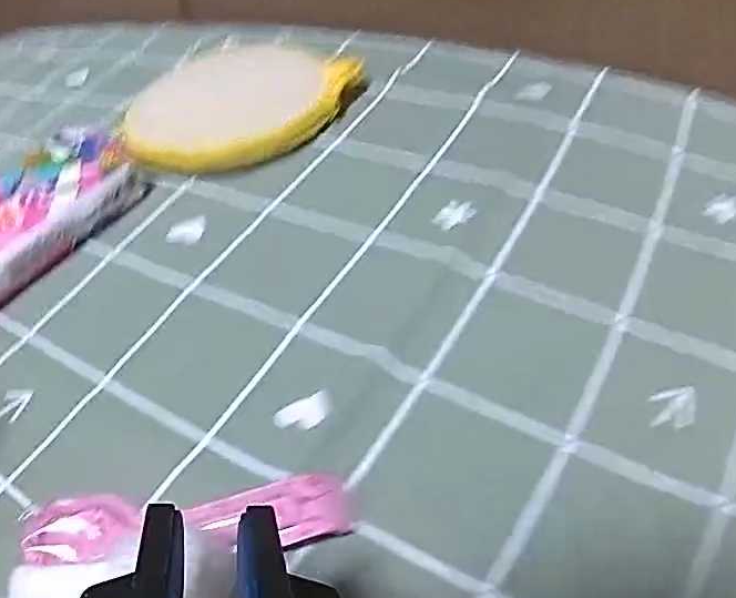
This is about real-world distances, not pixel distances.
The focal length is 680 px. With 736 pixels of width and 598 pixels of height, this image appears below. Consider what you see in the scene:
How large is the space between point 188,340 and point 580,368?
0.129m

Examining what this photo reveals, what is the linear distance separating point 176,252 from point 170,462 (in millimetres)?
96

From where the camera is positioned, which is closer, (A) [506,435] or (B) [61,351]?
(A) [506,435]

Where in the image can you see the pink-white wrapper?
(99, 573)

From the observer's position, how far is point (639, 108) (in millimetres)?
291

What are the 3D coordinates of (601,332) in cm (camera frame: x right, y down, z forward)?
(7.5, 0.9, 20.9)

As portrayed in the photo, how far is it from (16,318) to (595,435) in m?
0.215

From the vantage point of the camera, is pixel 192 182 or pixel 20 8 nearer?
pixel 192 182

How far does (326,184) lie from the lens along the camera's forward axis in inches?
10.92

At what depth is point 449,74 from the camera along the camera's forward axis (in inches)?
12.93

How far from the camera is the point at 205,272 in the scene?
25.0cm

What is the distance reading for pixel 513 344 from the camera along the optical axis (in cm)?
21.0

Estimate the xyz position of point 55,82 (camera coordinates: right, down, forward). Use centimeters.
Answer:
(-20.0, -14.8, 40.3)

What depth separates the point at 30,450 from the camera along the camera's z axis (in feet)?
0.655

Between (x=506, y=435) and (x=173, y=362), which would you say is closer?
(x=506, y=435)

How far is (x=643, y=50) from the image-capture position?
0.305 metres

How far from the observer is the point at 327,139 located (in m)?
0.303

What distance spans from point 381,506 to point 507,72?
0.232m
